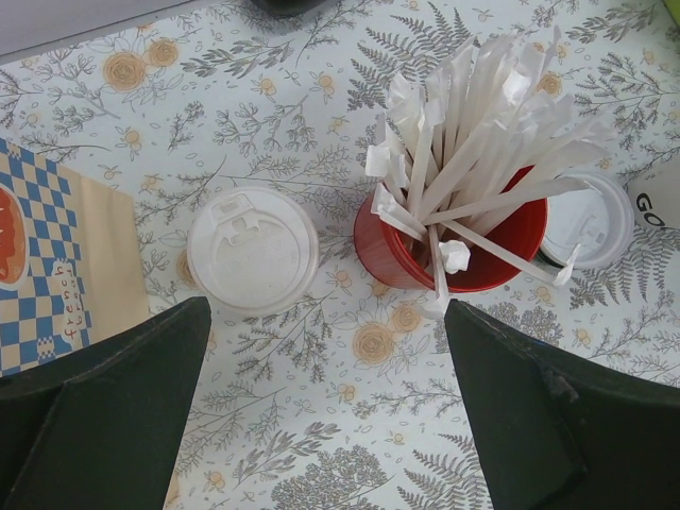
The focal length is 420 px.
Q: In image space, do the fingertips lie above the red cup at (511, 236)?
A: No
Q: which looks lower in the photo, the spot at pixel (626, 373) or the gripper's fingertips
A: The spot at pixel (626, 373)
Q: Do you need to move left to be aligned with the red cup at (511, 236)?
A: No
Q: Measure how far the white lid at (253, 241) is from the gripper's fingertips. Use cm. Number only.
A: 13.8
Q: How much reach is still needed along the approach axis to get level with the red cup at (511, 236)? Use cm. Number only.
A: 11.2
